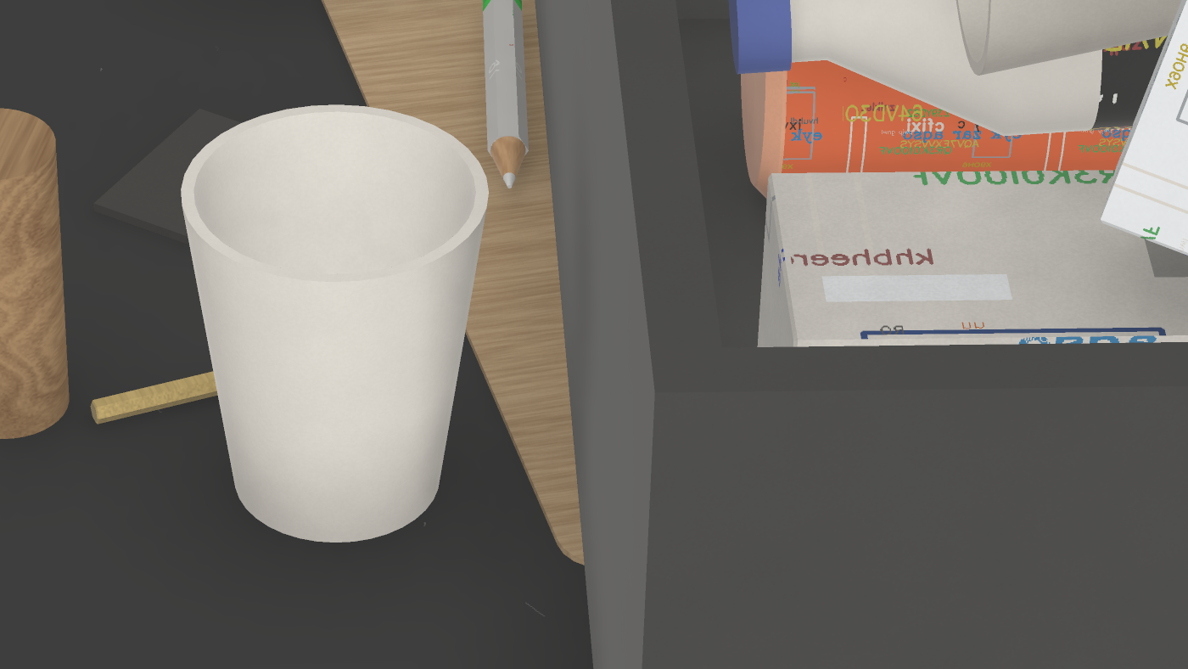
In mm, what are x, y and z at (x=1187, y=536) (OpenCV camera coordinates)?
(116, 39, 867)

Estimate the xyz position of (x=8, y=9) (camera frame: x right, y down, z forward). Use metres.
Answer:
(-0.164, -0.091, 1.251)

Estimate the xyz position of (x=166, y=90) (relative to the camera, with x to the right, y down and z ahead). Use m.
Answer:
(-0.117, -0.067, 1.221)

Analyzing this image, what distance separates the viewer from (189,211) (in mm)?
1029

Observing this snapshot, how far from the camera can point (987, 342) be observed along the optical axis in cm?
97.8

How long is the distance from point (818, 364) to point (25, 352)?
0.297m

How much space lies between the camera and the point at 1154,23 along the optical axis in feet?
3.335

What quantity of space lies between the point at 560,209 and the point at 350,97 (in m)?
0.102

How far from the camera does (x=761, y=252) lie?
45.69 inches

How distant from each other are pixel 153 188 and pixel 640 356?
1.092 ft

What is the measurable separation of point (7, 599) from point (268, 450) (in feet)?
0.232

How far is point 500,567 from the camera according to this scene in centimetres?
106.3

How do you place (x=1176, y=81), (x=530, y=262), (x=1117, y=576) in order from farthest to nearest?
(x=530, y=262)
(x=1176, y=81)
(x=1117, y=576)

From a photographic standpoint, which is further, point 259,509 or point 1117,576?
point 259,509

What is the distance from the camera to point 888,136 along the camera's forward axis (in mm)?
1138

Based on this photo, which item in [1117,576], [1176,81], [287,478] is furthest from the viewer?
[287,478]

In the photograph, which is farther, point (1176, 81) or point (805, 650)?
point (1176, 81)

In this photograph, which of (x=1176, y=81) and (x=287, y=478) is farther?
(x=287, y=478)

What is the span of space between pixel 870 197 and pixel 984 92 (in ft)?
0.242

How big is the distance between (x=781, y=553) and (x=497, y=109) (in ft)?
1.162

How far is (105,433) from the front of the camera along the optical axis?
1100mm

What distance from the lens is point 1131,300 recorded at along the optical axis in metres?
0.990

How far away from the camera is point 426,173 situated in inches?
41.85
